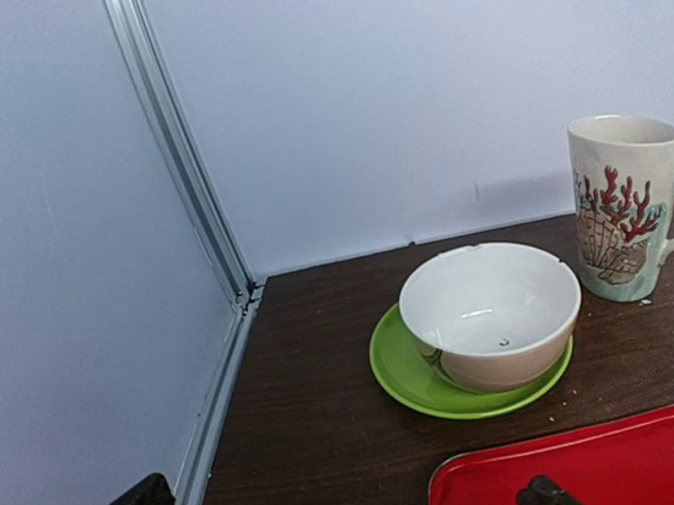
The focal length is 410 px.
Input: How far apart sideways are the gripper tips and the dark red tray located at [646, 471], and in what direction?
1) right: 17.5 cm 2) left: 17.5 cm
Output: 1
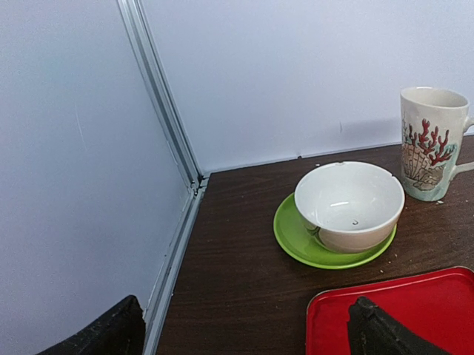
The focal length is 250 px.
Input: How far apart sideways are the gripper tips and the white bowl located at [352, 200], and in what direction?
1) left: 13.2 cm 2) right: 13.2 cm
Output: 2
